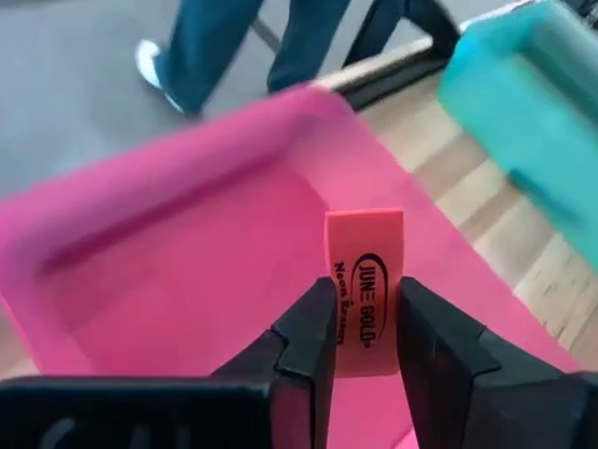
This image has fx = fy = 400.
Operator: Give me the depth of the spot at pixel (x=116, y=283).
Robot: 0.221 m or so.
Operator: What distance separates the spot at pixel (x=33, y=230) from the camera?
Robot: 0.190 m from the camera.
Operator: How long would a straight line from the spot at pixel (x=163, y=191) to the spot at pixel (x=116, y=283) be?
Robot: Close to 0.055 m.
